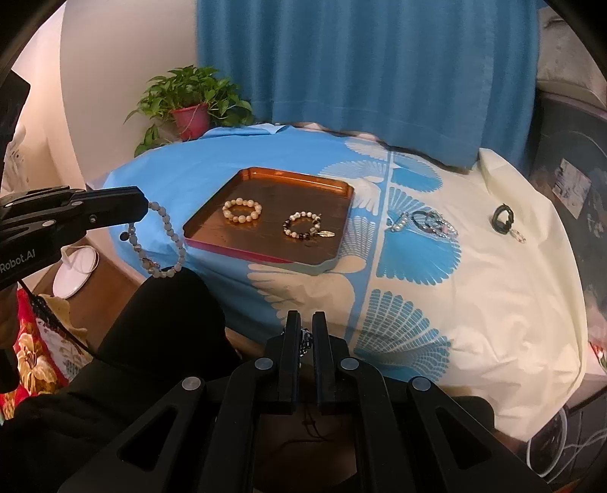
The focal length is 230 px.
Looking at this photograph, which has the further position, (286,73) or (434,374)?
(286,73)

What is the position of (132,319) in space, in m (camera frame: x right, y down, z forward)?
(-0.221, 0.081, 0.233)

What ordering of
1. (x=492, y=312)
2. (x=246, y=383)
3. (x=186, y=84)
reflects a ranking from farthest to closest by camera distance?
(x=186, y=84) > (x=492, y=312) > (x=246, y=383)

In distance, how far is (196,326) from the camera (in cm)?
29.8

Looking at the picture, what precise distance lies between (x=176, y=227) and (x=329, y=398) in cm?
38.8

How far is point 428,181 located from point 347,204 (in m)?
0.289

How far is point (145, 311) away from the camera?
0.818 ft

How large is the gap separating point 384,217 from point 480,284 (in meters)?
0.207

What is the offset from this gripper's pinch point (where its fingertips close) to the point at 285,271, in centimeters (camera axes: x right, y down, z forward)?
(-2.5, -1.7, 16.9)

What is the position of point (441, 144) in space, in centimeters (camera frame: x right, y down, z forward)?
(42.4, -34.7, 57.3)

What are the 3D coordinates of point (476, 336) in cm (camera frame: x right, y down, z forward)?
(22.4, 10.4, 23.0)

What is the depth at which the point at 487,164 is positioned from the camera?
0.523 metres

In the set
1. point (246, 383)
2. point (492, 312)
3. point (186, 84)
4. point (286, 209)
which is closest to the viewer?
point (246, 383)

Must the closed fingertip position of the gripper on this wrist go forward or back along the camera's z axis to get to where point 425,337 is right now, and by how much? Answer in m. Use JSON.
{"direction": "forward", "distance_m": 0.112}

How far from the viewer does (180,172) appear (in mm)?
514

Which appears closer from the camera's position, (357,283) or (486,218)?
(357,283)

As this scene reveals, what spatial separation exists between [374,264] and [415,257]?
0.073 metres

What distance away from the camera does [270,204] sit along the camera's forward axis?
0.417 m

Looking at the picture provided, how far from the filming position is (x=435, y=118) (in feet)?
1.775

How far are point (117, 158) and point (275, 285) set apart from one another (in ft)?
2.607

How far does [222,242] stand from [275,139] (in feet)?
1.657

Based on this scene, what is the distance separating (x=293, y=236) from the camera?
13.83 inches

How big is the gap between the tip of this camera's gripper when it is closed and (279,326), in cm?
22.1

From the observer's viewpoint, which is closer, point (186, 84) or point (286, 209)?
point (286, 209)

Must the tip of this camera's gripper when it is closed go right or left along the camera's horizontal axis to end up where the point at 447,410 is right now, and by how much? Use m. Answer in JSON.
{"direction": "right", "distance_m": 0.043}

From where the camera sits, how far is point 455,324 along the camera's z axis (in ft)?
0.802

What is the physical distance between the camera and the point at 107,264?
3.203 feet
